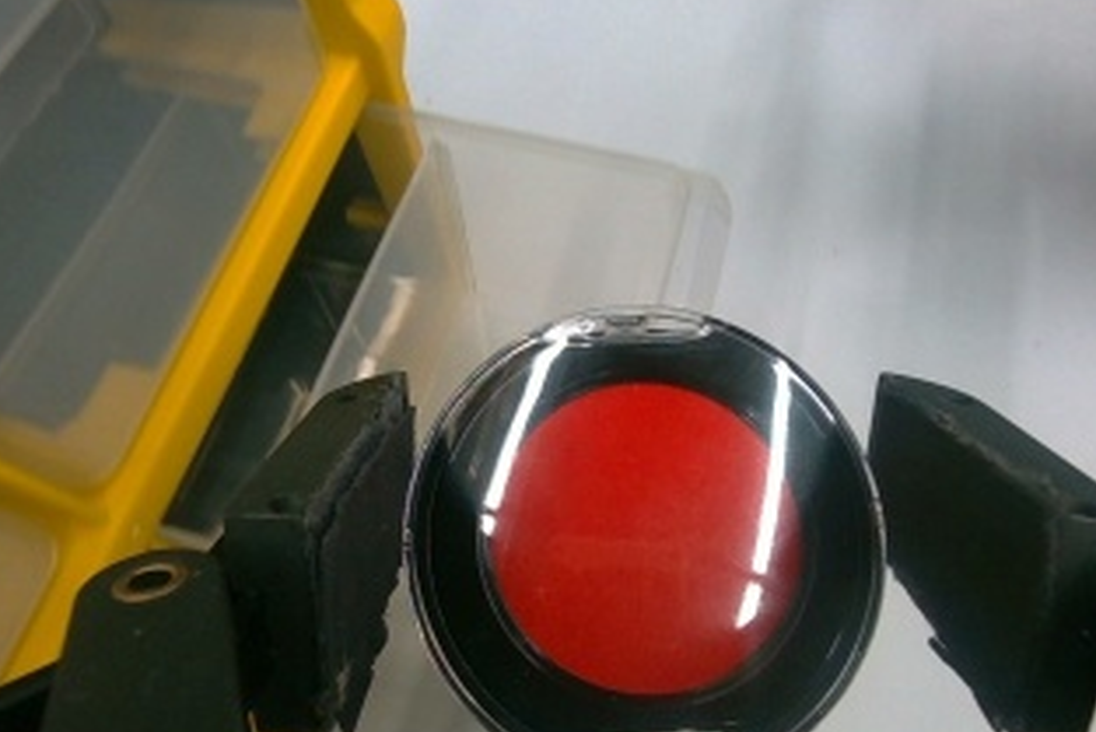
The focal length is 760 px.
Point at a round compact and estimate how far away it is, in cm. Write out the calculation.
Pixel: (646, 544)
Endpoints: (411, 548), (880, 548)
Span in pixels = 880 - 411 = 469 px
Real span ≈ 5.0 cm
Depth = focal length * real span / span in pixels = 760 * 5.0 / 469 = 8.1 cm
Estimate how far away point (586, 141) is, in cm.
33.3
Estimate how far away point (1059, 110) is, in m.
0.33
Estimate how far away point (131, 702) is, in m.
0.05
